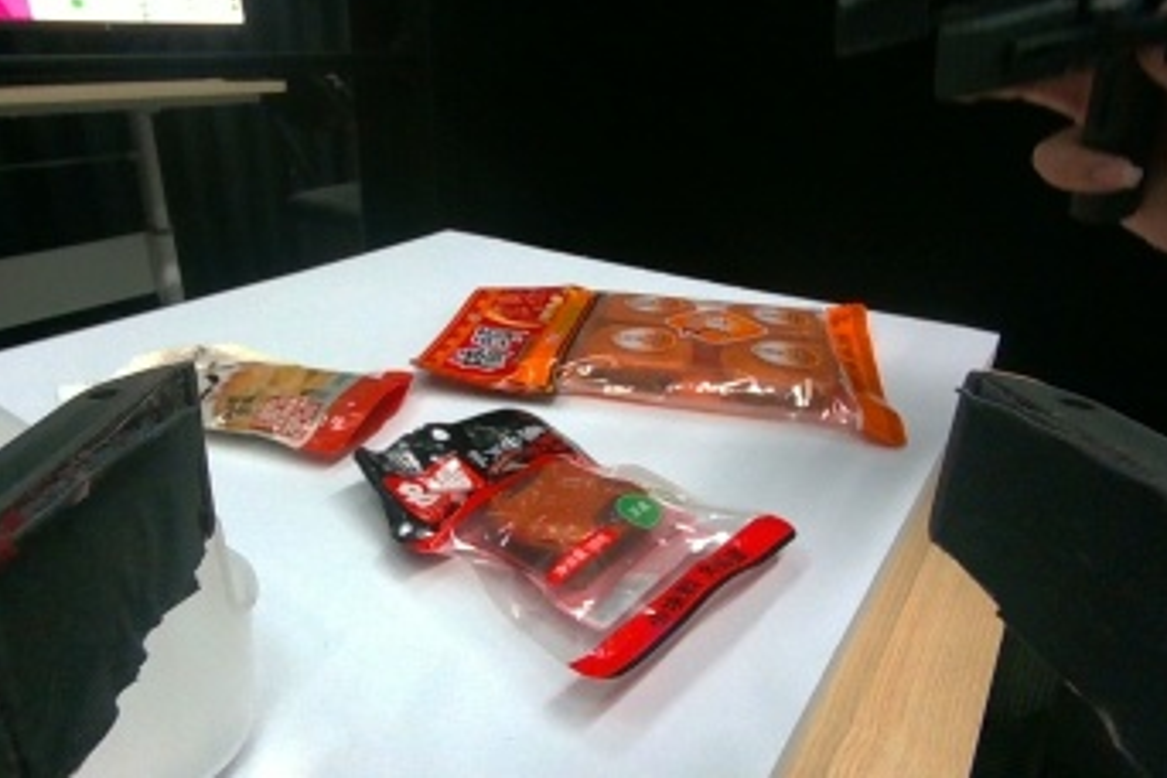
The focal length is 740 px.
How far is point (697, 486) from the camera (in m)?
0.334
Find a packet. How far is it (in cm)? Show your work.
Position in the image: (711, 356)
Opposite edges: (455, 316), (877, 375)
Size in the image = sqrt((877 - 455)^2 + (375 - 316)^2) = 426 px
Physical size: about 26.1 cm
Distance = focal length * physical size / size in the image = 740 * 26.1 / 426 = 45.3 cm
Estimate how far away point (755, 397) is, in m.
0.393
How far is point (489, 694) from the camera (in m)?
0.225
